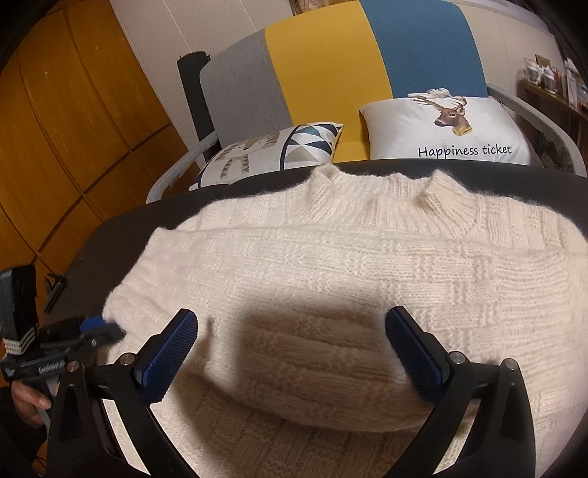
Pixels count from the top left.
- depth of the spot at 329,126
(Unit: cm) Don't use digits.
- sixty-six centimetres
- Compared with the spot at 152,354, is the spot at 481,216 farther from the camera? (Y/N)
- Y
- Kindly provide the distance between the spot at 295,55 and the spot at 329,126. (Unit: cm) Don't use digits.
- thirty centimetres
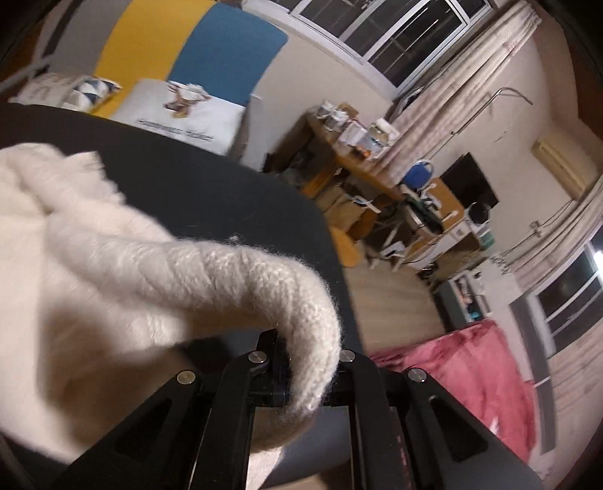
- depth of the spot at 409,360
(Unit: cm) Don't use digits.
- fifty-five centimetres
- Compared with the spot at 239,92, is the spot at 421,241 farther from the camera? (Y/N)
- Y
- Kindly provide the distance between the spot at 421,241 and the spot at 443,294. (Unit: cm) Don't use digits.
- eighty-two centimetres
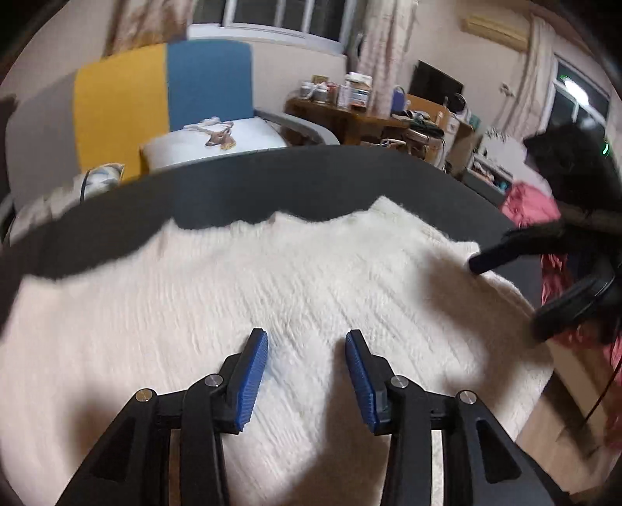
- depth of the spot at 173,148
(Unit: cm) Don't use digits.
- sixty centimetres
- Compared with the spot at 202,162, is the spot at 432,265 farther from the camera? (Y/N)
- N
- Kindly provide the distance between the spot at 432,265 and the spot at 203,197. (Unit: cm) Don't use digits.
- twenty-seven centimetres
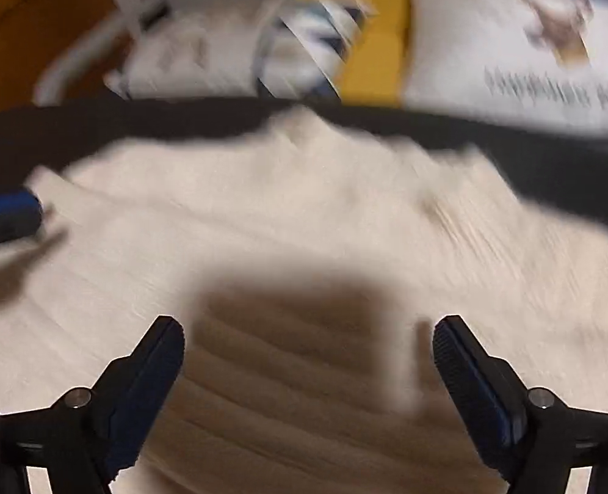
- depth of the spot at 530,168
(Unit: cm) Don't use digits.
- twenty centimetres
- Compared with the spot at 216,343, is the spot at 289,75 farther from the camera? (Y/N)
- Y
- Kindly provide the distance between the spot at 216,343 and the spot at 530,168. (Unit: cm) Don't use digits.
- twenty centimetres
